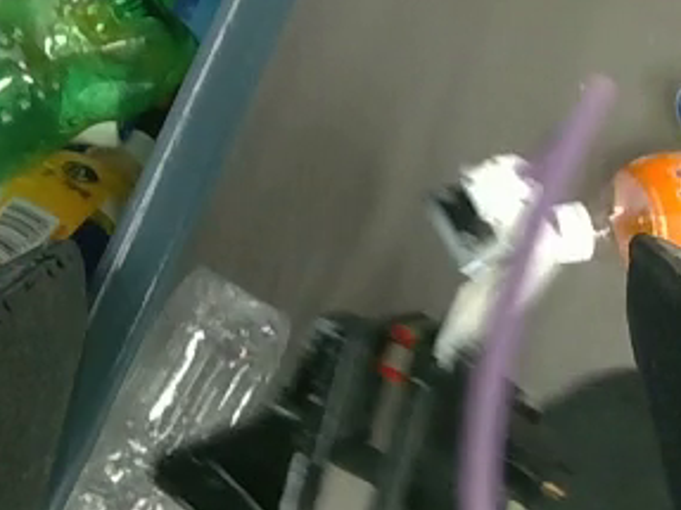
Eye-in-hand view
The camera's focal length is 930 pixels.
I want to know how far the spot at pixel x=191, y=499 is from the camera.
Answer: Roughly 37.1cm from the viewpoint.
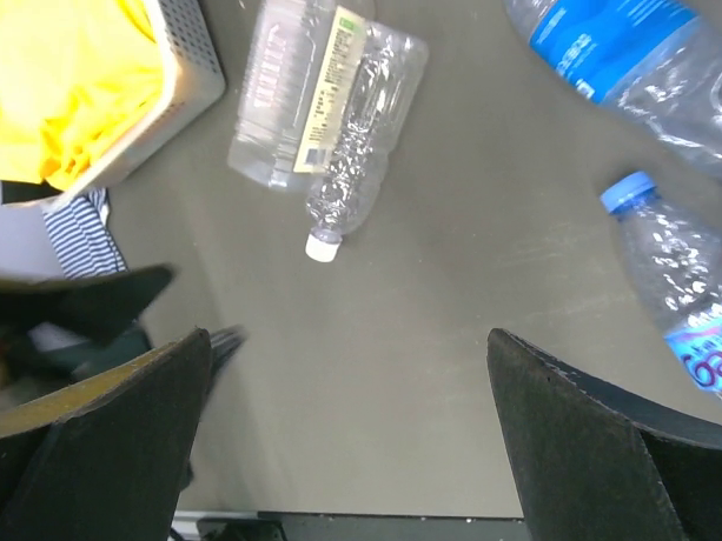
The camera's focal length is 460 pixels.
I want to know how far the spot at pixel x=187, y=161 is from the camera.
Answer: Roughly 59.2cm from the viewpoint.
